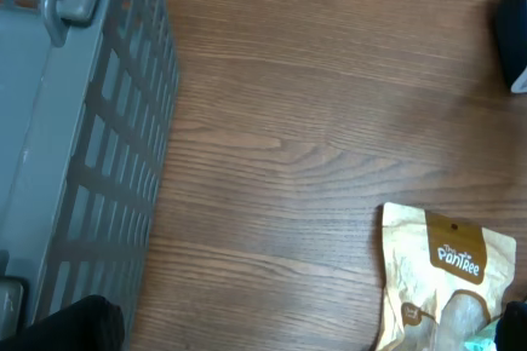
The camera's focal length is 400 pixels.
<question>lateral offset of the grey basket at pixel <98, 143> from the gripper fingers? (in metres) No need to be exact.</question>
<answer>left 0.11</answer>
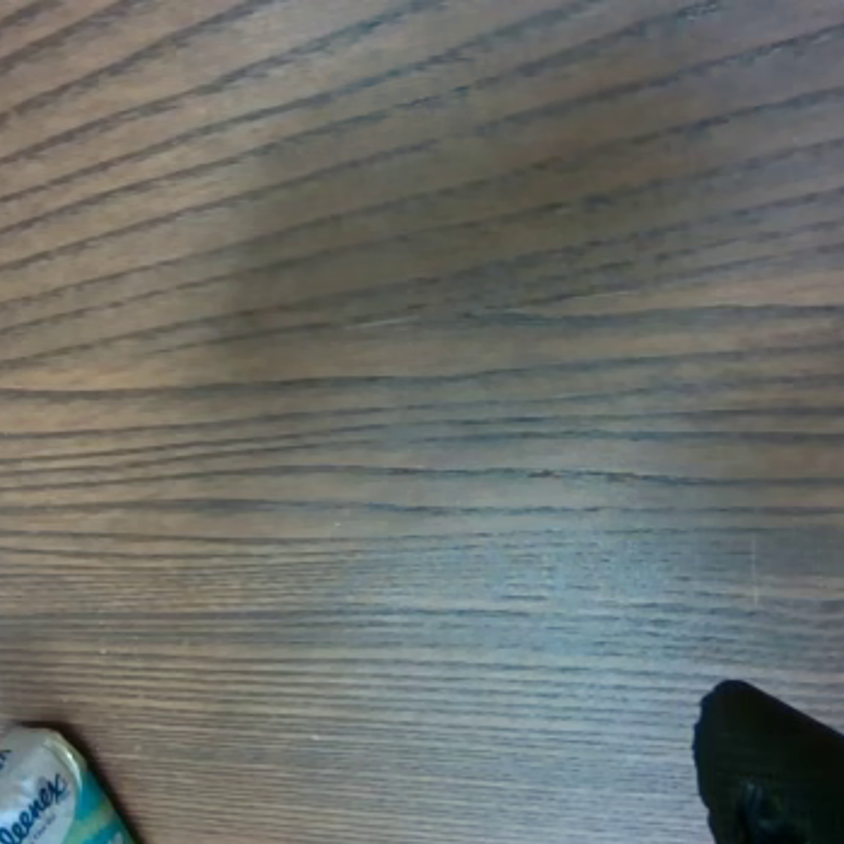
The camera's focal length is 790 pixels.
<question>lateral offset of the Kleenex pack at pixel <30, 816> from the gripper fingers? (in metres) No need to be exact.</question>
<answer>left 0.08</answer>
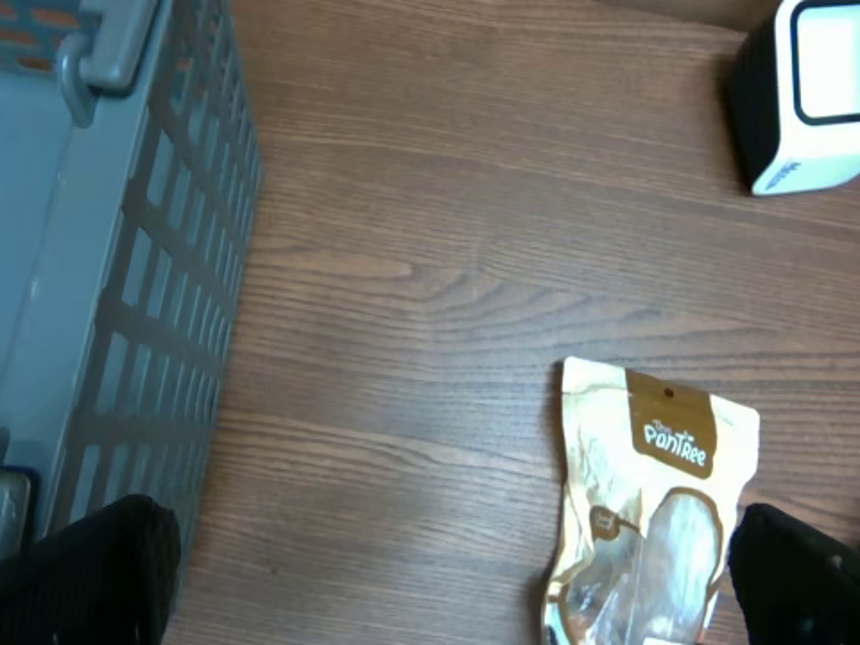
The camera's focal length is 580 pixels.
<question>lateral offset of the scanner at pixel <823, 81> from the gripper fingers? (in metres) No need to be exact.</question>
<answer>right 0.26</answer>
